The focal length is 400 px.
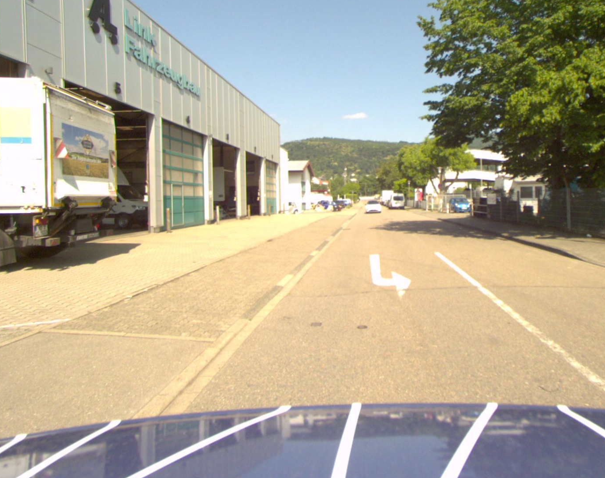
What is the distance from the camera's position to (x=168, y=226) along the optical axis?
56.0ft

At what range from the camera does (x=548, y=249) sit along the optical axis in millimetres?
10913

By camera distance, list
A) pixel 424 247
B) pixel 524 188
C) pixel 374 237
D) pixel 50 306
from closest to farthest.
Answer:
pixel 50 306
pixel 424 247
pixel 374 237
pixel 524 188

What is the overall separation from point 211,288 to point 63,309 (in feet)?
7.49

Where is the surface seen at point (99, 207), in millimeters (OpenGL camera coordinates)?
(-4546, 779, -9911)

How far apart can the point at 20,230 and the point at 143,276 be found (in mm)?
2425

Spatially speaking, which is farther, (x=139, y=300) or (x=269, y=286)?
(x=269, y=286)

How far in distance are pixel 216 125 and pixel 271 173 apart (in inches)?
531

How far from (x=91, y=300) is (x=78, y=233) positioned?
281 cm

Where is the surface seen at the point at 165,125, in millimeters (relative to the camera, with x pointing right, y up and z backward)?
(-5832, 5004, -18123)

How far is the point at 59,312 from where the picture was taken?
6.35 m

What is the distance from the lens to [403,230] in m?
19.5

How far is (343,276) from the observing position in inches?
344

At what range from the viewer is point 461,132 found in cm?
1617

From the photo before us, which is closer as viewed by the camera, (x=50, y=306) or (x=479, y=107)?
(x=50, y=306)

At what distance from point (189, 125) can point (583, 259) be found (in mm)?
17058

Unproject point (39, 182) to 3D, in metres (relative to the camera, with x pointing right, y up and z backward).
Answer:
(-4.71, 1.07, -8.02)

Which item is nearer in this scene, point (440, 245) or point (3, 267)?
point (3, 267)

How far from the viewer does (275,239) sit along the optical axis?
16.1 meters

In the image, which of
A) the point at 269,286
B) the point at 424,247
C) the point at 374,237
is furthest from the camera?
the point at 374,237

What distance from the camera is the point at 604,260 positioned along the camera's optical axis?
8967 millimetres

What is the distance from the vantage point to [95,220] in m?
9.89

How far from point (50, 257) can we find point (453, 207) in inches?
1289
